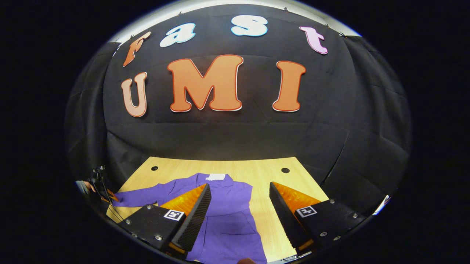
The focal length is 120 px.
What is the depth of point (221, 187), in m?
0.511
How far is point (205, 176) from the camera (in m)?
0.578
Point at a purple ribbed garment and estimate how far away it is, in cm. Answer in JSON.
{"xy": [227, 220], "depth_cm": 32.4}
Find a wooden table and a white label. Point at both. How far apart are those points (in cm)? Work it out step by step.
Wooden table: pixel (268, 172), depth ~ 62.8 cm
White label: pixel (215, 177), depth ~ 57.7 cm
Difference across the image ~ 29.0 cm
Depth difference = 62.8 - 57.7 = 5.1 cm
Straight-line distance = sqrt(difference across the image**2 + depth difference**2) = sqrt(29.0**2 + 5.1**2) = 29.4 cm
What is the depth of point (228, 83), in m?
0.465
